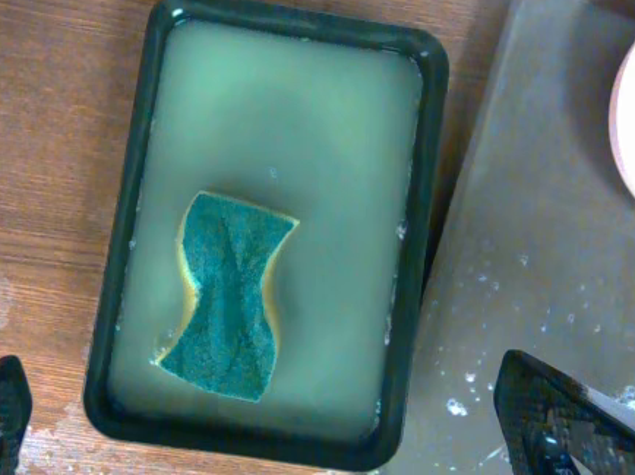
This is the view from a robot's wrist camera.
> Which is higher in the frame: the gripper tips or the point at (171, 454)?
the gripper tips
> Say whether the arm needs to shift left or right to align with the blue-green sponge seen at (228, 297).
left
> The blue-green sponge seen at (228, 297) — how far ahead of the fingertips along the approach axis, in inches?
6.5in
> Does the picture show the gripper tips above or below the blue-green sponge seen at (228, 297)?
below
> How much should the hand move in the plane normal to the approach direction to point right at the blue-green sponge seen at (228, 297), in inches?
0.9in to the left, then 3.9in down
